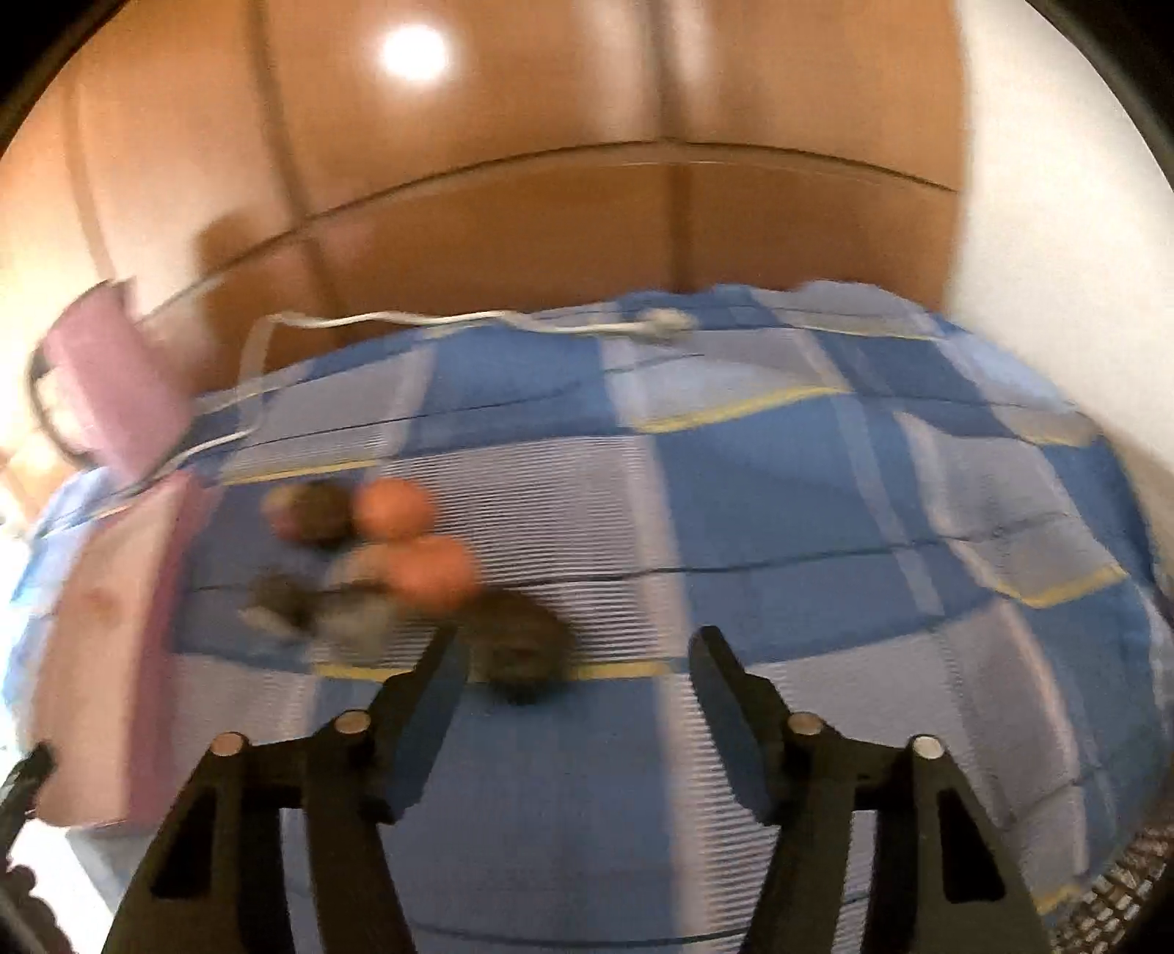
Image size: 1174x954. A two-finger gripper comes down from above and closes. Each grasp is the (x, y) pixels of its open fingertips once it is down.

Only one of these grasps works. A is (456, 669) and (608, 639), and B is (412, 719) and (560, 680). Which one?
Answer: A

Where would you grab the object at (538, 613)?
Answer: [[455, 681], [598, 617]]

